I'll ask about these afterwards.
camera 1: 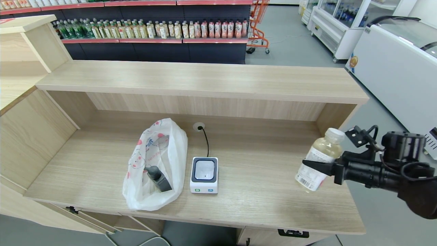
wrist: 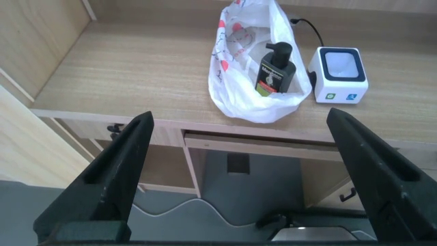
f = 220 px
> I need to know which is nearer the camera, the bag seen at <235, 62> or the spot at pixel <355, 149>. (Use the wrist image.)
spot at pixel <355, 149>
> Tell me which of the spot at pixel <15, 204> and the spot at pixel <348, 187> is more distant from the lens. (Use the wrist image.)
spot at pixel <15, 204>
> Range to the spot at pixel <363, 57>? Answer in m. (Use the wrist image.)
0.579
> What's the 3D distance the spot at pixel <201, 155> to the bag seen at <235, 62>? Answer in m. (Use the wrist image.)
0.549
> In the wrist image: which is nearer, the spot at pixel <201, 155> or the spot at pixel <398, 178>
spot at pixel <398, 178>
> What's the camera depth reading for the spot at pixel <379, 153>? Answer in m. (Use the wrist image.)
0.098
